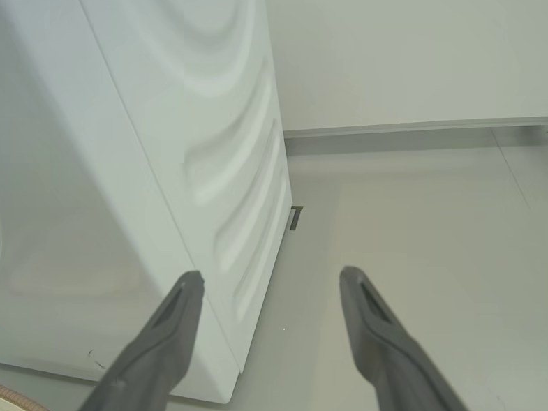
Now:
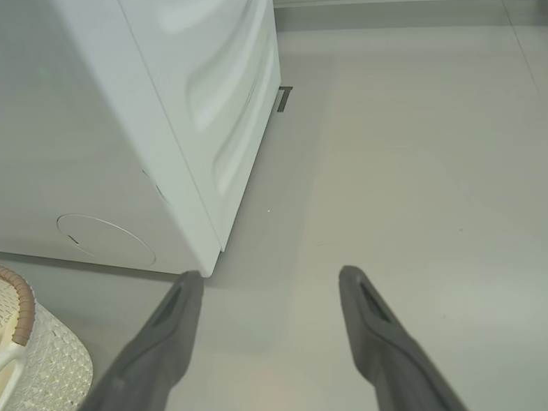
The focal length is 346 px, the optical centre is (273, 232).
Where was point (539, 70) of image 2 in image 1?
[528, 189]
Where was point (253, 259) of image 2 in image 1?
[269, 382]
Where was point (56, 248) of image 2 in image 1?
[84, 371]
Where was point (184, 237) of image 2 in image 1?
[206, 371]
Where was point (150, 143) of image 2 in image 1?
hidden
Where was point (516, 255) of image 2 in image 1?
[527, 381]
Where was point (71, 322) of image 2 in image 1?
out of view
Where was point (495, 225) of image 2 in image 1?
[503, 348]
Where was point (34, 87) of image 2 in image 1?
[94, 262]
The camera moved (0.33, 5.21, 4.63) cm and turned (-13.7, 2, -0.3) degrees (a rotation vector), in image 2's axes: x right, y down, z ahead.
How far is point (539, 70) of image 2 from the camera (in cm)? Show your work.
Same point in image 1: (528, 189)
Lens distortion: too large to triangulate
Estimated depth ≈ 61.8 cm
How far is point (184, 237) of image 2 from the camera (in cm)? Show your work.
Same point in image 1: (206, 371)
Lens distortion: small
Corrected for the turn = (206, 371) rotated by (13.7, -2, 0.3) degrees = (197, 282)
Parallax in y = 282 − 237 = 45 px
Pixels from centre = 282 − 232 = 50 px
Depth = (focal length × move down − pixels from centre × move ahead) / parallax = (346 × 5.21 − 50 × 4.63) / 45 = (1802.66 − 231.5) / 45 = 1571.16 / 45 = 34.9 cm
